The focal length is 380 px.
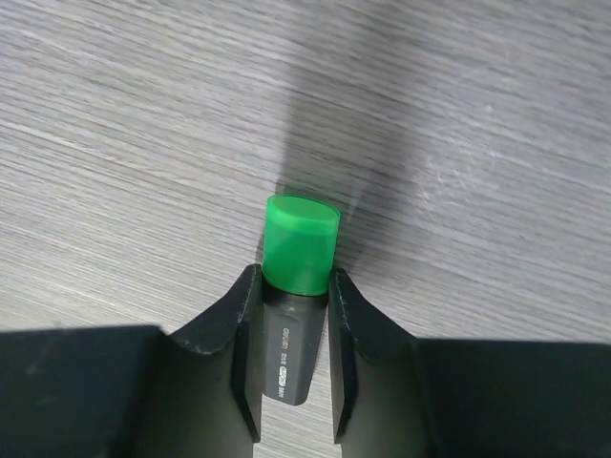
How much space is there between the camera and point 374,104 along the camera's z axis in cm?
11.5

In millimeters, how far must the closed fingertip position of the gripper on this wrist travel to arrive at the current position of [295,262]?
25

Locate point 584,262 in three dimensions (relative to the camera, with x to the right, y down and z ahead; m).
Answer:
(0.096, 0.012, 0.128)

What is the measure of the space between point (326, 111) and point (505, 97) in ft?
0.171

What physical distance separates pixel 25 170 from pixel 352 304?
147 mm

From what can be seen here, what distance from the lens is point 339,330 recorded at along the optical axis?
0.089 m

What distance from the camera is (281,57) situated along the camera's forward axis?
0.370 feet

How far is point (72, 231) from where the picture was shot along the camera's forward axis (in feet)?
0.548

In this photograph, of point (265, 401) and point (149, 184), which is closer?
point (149, 184)

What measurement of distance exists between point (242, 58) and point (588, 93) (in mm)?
100

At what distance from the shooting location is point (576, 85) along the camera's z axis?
0.102 m

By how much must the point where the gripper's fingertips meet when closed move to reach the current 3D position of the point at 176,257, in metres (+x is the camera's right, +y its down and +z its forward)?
(-0.054, -0.006, 0.013)

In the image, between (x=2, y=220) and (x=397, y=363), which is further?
(x=2, y=220)

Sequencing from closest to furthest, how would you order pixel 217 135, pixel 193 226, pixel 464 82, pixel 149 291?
pixel 464 82
pixel 217 135
pixel 193 226
pixel 149 291

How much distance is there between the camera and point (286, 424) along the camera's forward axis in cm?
21.4

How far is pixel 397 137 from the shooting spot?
11.8cm

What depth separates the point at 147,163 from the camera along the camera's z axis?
5.55 inches

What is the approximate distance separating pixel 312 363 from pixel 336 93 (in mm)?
100

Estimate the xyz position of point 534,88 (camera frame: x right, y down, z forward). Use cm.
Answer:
(6.4, -3.9, 10.4)

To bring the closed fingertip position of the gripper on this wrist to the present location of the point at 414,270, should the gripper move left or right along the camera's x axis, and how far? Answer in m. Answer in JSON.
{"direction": "right", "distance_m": 0.044}

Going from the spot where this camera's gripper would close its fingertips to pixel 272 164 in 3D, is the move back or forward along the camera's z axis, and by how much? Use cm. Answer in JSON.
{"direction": "back", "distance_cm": 1.8}

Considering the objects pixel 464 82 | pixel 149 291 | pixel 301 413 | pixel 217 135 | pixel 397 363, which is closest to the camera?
pixel 397 363

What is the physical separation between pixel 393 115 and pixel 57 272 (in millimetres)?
175

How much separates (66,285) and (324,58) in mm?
169

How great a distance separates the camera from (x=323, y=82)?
0.114 metres

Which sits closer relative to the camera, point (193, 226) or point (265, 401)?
point (193, 226)

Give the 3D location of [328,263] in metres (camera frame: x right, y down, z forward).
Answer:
(0.008, 0.012, 0.131)
